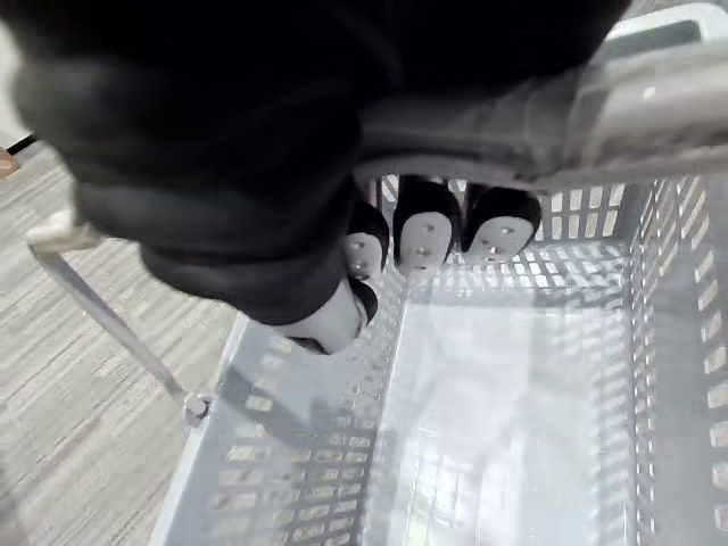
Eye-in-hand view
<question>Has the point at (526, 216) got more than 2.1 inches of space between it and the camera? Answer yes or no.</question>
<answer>yes</answer>
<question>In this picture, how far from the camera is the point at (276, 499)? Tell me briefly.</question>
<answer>Its depth is about 9.4 inches.</answer>
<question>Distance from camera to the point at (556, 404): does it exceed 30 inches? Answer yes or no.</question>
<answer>no</answer>
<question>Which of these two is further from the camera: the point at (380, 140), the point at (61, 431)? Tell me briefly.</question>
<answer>Farther: the point at (61, 431)</answer>
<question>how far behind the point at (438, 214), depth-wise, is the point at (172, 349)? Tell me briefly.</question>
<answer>About 27.7 inches.</answer>
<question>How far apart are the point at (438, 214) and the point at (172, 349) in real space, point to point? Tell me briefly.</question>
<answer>The distance is about 33.4 inches.</answer>
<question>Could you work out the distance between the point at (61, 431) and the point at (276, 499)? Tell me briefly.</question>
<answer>Just about 29.9 inches.</answer>
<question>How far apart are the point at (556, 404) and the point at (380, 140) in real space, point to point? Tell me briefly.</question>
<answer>It comes to 12.4 inches.</answer>
